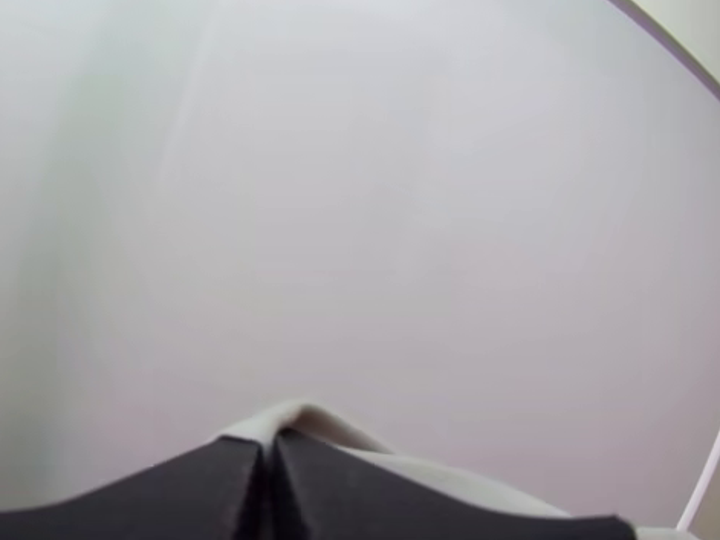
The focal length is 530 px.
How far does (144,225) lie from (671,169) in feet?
2.974

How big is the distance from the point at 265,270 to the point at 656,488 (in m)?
0.950

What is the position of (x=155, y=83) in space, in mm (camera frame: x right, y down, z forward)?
(-240, -232, 579)

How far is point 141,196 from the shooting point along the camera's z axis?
1.925ft

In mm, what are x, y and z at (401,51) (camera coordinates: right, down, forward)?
(64, -295, 674)

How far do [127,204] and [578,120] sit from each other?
0.681 meters

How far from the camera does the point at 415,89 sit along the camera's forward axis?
0.685m

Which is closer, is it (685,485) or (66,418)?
(66,418)

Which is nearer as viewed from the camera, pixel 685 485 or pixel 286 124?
pixel 286 124

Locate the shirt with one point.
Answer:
(297, 418)

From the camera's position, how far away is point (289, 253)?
0.651 meters

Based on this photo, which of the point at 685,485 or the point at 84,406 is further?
the point at 685,485

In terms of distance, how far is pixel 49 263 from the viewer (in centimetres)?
55.6

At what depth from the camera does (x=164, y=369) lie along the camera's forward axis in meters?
0.613

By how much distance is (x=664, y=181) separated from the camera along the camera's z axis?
2.812 feet

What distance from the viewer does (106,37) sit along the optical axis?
552mm

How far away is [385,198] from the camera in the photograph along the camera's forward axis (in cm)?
68.4

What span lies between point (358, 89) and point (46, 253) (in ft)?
1.457
